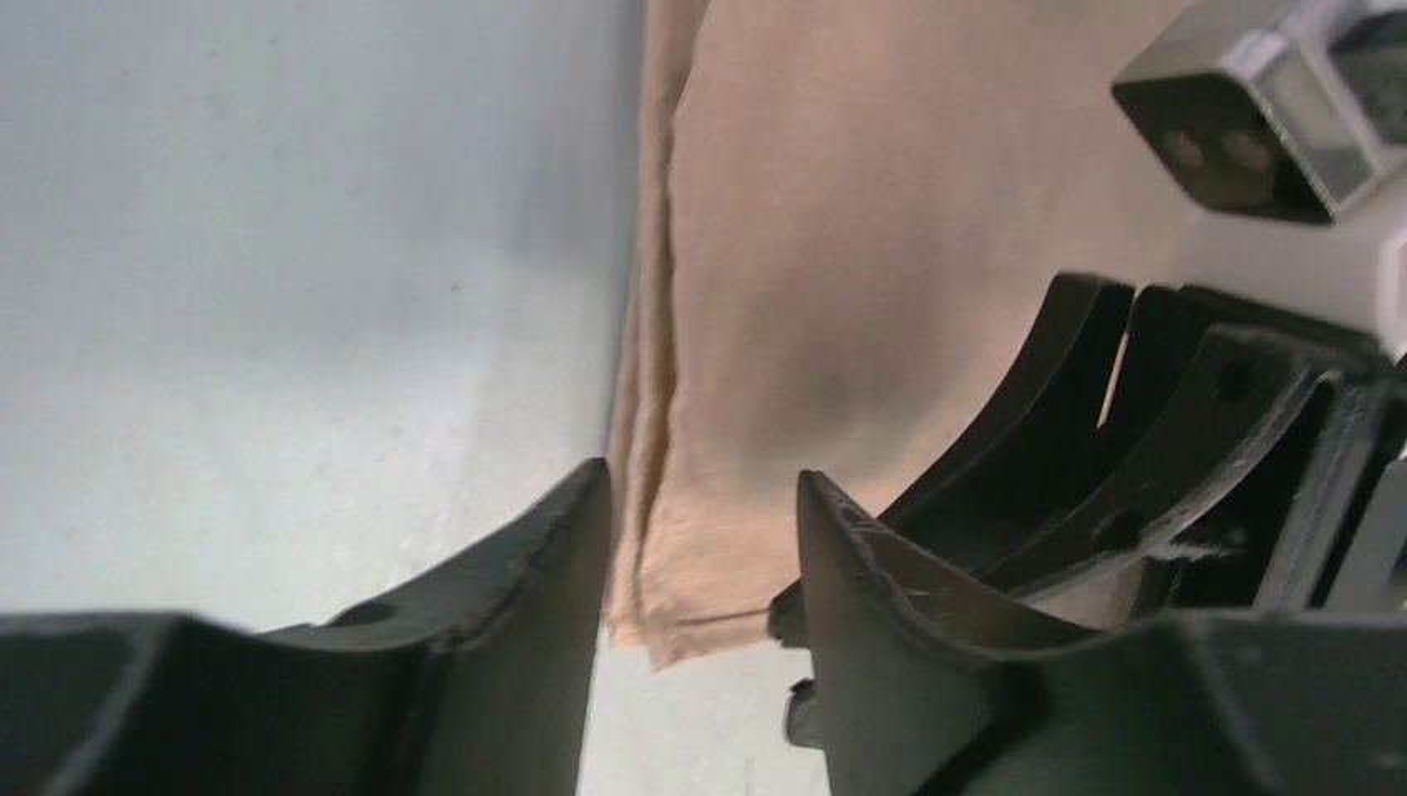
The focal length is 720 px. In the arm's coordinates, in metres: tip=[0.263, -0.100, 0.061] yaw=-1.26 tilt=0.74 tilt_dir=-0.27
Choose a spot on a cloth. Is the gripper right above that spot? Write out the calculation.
Cloth: pixel (896, 161)
Where the gripper would land: (615, 419)
Offset right in the image ≈ 0.089 m
Offset up in the image ≈ 0.068 m
Image right, in the arm's axes = (cos(yaw), sin(yaw)) = (cos(-1.26), sin(-1.26)) = (0.306, -0.952)
Image up, in the arm's axes = (-sin(yaw), cos(yaw)) = (0.952, 0.306)
Move = offset right · image right + offset up · image up = 0.089 · (0.306, -0.952) + 0.068 · (0.952, 0.306) = (0.092, -0.064) m
New position = tip + move = (0.263, -0.100) + (0.092, -0.064) = (0.355, -0.164) m
Distance to move = √(0.092² + (-0.064)²) = 0.112 m
Lined up (within 0.02 m)? 0.112 ≥ 0.02, so no
